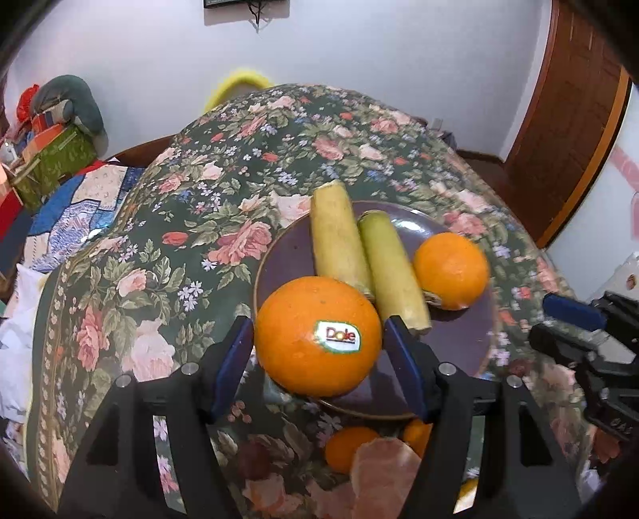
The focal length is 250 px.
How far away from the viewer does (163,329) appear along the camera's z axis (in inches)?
5.78

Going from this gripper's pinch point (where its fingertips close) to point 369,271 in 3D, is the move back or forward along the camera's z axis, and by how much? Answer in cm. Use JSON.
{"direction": "forward", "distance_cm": 4.2}

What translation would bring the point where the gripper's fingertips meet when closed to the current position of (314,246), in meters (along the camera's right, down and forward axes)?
(-0.003, -0.042, 0.048)

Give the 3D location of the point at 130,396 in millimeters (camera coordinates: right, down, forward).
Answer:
(-60, 44, 50)

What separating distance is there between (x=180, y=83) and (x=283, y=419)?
1.420 metres

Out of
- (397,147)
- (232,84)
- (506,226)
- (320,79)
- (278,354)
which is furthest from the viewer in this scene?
(320,79)

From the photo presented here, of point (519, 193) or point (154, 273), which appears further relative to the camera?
point (519, 193)

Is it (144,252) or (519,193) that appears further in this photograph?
(519,193)

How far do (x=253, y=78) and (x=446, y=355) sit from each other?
1.334m

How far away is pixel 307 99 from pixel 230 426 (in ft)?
1.689

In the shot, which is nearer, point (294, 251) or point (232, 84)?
point (294, 251)

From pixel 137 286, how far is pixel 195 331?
6.9cm

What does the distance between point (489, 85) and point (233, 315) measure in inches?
80.07

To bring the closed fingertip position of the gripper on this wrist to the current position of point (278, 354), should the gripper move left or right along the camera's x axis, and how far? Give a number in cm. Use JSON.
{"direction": "left", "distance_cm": 1.9}

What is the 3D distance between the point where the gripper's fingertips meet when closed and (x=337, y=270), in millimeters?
42

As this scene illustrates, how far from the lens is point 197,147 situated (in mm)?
384

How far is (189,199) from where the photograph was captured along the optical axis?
267 mm

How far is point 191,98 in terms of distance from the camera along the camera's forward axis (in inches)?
37.65

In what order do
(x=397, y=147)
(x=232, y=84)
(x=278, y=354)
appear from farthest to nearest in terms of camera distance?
(x=232, y=84)
(x=397, y=147)
(x=278, y=354)

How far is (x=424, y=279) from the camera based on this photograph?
16.0 cm

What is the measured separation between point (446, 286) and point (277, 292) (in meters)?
0.111

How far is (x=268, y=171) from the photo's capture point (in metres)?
0.301

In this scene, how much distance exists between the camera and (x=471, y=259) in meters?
0.154

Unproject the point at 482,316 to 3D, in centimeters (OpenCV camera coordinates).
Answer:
(13.1, 4.8, 16.2)

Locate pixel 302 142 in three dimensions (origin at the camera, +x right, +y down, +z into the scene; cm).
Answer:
(-2.6, -16.8, 33.2)

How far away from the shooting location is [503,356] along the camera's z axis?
0.150 metres

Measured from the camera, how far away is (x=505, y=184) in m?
1.530
